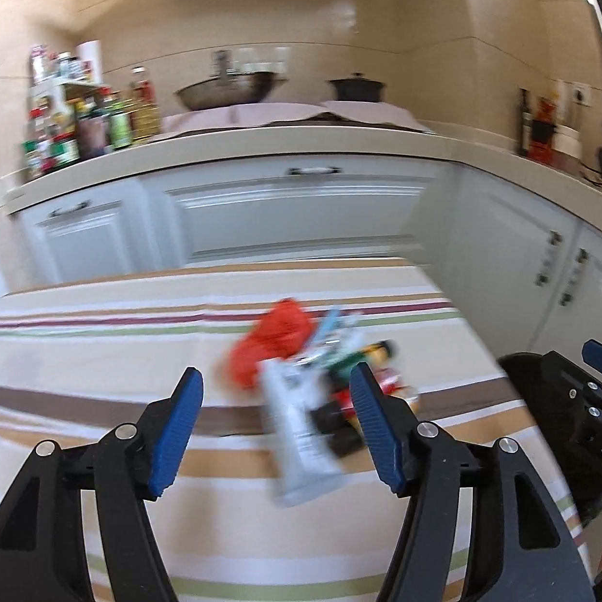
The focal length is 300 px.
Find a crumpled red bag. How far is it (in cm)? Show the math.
Position in the image: (281, 331)
Endpoints: (228, 377), (307, 311)
Apparent size = sqrt((307 - 228)**2 + (377 - 311)**2) = 103 px
Physical size ~ 9.0 cm
Depth = focal length * physical size / apparent size = 300 * 9.0 / 103 = 26.2 cm
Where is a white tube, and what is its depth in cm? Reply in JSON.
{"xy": [295, 438], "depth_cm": 17.0}
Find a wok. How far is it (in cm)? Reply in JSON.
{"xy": [228, 90], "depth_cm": 64.3}
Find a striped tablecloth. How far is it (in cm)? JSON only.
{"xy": [78, 360], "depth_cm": 26.5}
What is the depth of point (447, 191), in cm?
66.7
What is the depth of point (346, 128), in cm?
55.4
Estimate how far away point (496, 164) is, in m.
0.47
